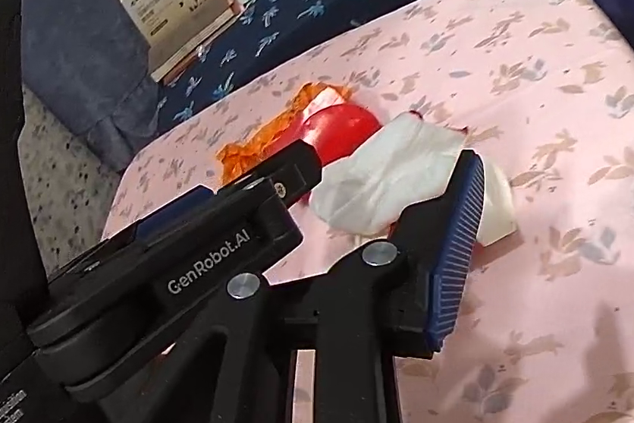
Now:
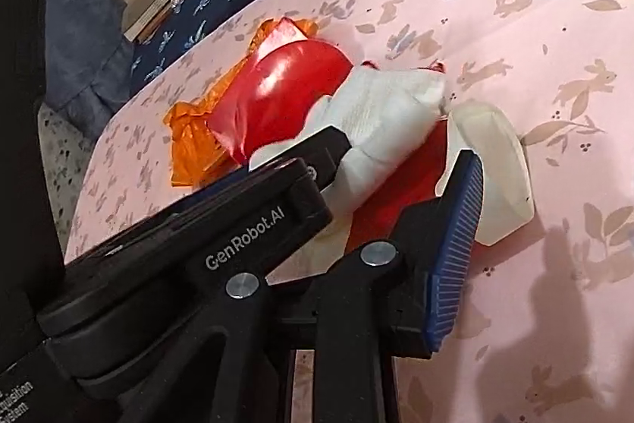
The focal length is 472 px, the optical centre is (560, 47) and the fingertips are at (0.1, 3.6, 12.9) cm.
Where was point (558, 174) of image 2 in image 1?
[533, 207]
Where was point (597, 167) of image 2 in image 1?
[559, 202]
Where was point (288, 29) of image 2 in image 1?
[330, 94]
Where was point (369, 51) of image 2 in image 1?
[394, 115]
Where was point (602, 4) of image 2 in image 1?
[570, 88]
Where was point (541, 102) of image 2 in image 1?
[524, 158]
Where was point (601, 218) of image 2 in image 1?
[559, 235]
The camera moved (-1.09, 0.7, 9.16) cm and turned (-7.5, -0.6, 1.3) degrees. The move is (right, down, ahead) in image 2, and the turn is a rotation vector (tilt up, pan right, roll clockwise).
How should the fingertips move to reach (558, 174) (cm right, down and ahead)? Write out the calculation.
Match in image 1: (533, 207)
Lens distortion: too large to triangulate
Depth ≈ 18.8 cm
Right of the camera = (x − centre x) × depth / focal length = (558 − 560) × 18.8 / 472 = -0.1 cm
Down from the camera = (y − centre y) × depth / focal length = (174 − 47) × 18.8 / 472 = 5.1 cm
Offset = (right, down, depth) − fingertips = (-0.1, 5.1, 18.8) − (0.1, 3.6, 12.9) = (-0.2, 1.5, 5.9) cm
Would closing now pinch that exact spot? no
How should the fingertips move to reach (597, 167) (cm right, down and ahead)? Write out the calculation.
Match in image 1: (559, 202)
Lens distortion: too large to triangulate
Depth ≈ 18.5 cm
Right of the camera = (x − centre x) × depth / focal length = (597 − 560) × 18.5 / 472 = 1.5 cm
Down from the camera = (y − centre y) × depth / focal length = (167 − 47) × 18.5 / 472 = 4.7 cm
Offset = (right, down, depth) − fingertips = (1.5, 4.7, 18.5) − (0.1, 3.6, 12.9) = (1.4, 1.1, 5.6) cm
Would closing now pinch that exact spot? no
